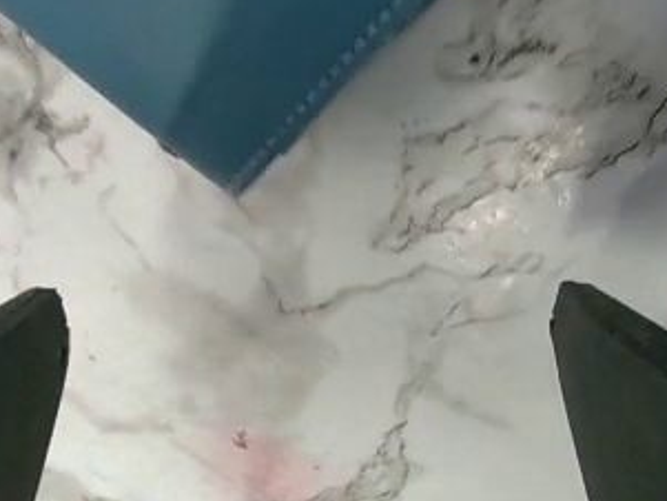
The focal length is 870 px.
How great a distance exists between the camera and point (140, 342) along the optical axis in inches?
8.63

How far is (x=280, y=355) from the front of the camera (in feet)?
0.677

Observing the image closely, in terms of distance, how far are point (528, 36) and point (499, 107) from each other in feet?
0.047

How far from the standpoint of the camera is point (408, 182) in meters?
0.166

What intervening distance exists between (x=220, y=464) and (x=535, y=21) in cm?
15.2

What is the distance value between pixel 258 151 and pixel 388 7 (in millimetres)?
35

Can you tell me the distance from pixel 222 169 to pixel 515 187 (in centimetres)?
5.4

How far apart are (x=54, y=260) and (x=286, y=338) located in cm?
6.0

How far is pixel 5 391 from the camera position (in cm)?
12.2

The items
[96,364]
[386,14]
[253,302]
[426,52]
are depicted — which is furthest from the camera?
[96,364]

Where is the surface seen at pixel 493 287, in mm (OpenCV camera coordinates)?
(32, 7, 175)

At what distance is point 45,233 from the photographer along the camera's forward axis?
8.12 inches

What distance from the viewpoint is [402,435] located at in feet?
0.689

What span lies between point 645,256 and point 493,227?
28mm

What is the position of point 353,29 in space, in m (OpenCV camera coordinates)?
(0.003, -0.032, 0.124)

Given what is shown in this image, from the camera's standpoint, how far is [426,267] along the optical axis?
17.7 cm

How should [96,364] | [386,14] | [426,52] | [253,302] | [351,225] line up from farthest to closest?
[96,364] > [253,302] > [351,225] > [426,52] > [386,14]

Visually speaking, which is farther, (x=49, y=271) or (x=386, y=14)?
(x=49, y=271)

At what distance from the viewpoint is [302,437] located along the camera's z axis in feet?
0.729

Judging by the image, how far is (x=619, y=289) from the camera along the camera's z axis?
16.6 cm

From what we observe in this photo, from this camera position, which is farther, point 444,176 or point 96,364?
point 96,364

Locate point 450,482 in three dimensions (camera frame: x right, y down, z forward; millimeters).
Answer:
(29, 56, 215)

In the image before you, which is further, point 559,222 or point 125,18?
point 559,222
